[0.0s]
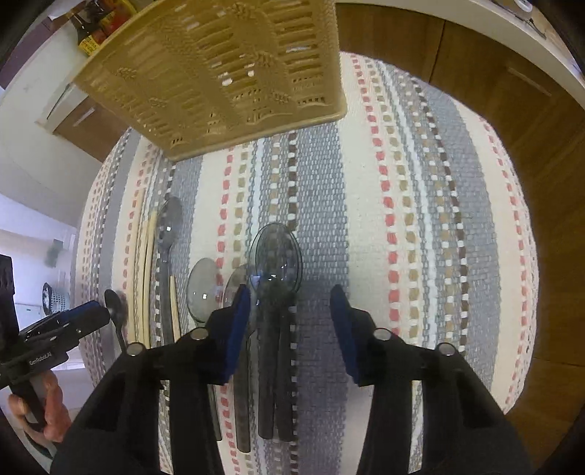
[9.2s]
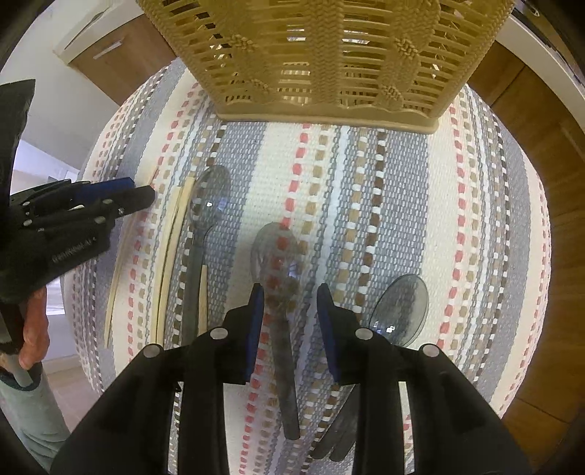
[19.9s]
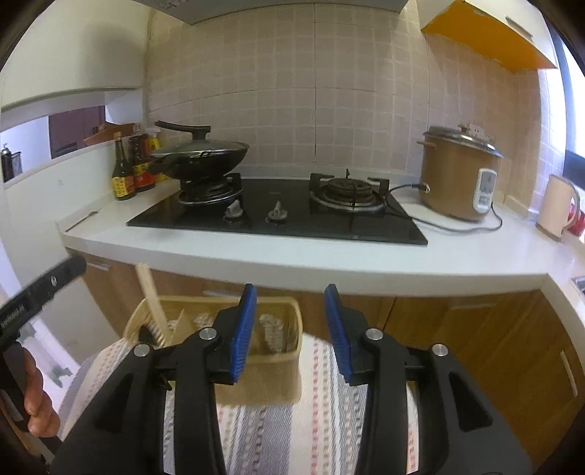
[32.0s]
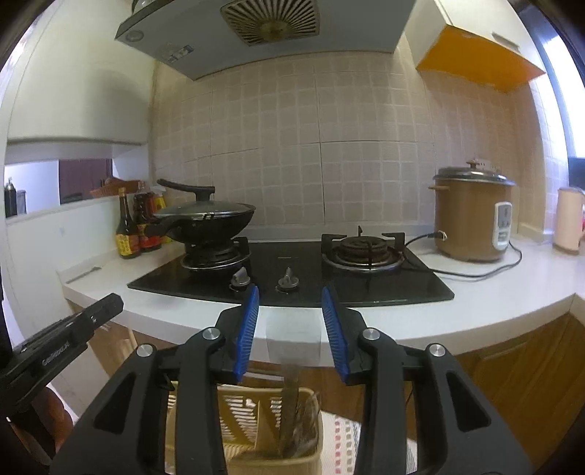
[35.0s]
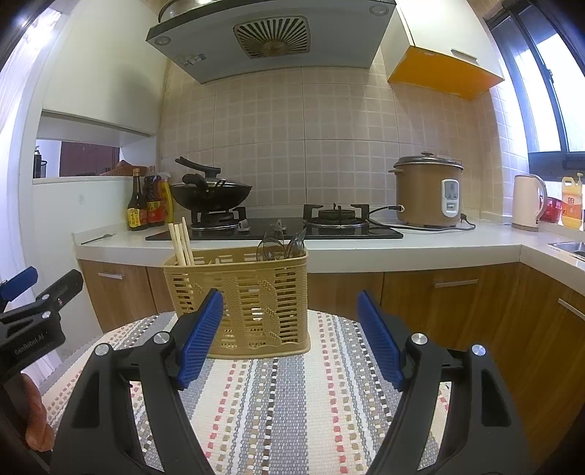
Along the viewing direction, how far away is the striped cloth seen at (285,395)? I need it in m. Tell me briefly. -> Approximately 0.217 m.
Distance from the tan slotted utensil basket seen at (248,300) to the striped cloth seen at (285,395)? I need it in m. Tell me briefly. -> Around 0.126 m, point to point.
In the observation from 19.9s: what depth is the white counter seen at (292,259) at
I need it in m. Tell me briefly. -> 0.365 m, roughly.
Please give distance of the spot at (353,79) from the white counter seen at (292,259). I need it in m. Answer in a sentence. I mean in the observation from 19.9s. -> That's roughly 0.729 m.
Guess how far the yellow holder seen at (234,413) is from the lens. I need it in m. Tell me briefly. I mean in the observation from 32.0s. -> Depth: 0.171 m.
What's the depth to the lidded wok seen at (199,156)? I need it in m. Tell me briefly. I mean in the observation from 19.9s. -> About 0.492 m from the camera.
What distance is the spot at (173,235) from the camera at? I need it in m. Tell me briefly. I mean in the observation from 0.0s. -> About 0.185 m from the camera.
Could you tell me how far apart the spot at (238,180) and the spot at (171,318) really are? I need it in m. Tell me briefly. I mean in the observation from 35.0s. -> Best guess: 0.786 m.
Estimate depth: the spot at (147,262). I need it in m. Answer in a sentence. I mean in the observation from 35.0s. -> I'd say 0.499 m.
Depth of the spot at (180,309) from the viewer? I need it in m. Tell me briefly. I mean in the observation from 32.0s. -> Depth: 0.367 m.
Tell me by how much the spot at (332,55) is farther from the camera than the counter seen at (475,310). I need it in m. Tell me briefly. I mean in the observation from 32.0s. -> Just about 0.412 m.
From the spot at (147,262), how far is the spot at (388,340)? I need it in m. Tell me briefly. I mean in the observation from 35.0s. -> About 0.594 m.
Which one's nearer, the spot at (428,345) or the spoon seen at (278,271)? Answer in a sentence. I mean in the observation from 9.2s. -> The spot at (428,345) is closest.
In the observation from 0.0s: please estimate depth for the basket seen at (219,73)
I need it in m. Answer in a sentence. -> I'd say 0.113 m.
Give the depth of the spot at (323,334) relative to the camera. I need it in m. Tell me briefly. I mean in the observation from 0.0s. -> About 0.141 m from the camera.
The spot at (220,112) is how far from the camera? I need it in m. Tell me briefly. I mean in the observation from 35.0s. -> Somewhere near 0.978 m.
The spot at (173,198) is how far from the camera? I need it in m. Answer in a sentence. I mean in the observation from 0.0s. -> The depth is 0.194 m.
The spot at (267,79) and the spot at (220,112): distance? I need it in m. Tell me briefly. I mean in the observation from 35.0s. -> Just about 0.295 m.
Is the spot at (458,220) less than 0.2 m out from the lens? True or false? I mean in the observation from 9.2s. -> true
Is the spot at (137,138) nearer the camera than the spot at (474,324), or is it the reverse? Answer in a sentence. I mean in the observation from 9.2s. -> I'd say the spot at (474,324).
